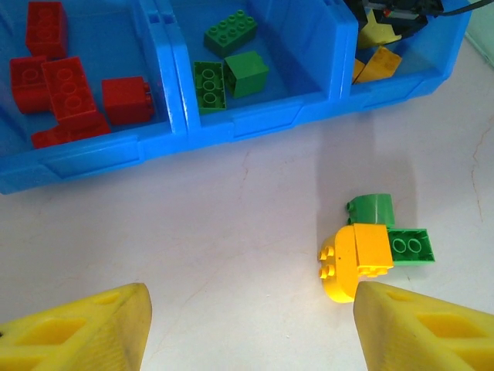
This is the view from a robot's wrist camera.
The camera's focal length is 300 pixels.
Input: After rotating this photo by 360 degrees, is the yellow brick @ (x=384, y=62) to the left or right of the green lego @ (x=227, y=36)?
Output: Right
Input: After rotating this photo by 360 degrees, is the yellow brick @ (x=384, y=62) to the right or left of the green lego @ (x=227, y=36)?
Output: Right
